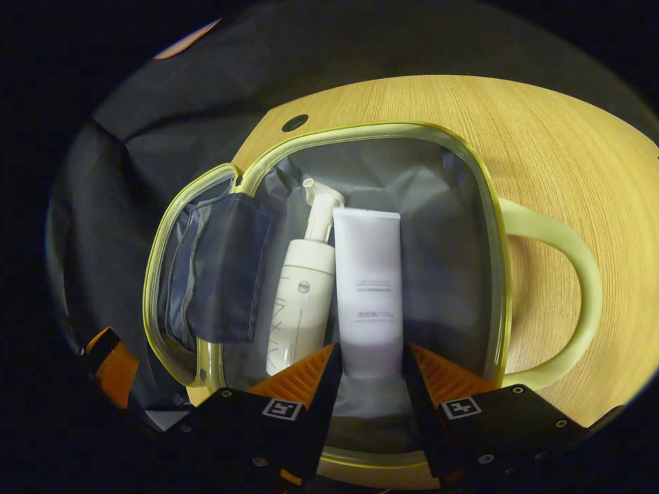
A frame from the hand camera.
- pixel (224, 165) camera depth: 9 in
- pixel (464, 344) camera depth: 5 in
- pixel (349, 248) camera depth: 5 in
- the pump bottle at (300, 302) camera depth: 6 in
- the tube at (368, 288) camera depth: 5 in
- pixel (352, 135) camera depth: 6 in
